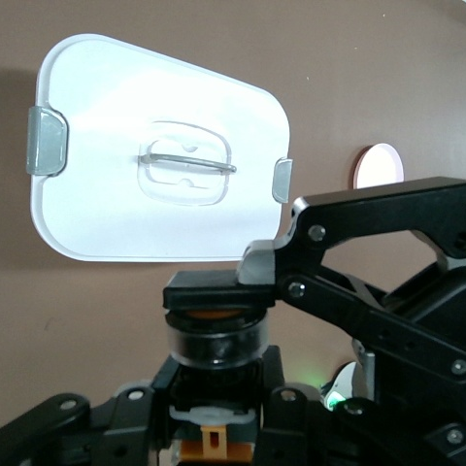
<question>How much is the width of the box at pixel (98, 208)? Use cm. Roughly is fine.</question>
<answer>Around 32 cm, I'd say.</answer>
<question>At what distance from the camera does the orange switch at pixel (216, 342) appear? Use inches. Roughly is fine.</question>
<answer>Approximately 5 in.</answer>
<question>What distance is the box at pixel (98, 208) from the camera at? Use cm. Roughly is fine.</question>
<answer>I'd estimate 40 cm.</answer>
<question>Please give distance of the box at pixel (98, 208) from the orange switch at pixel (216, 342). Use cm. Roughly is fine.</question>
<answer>Just about 33 cm.</answer>
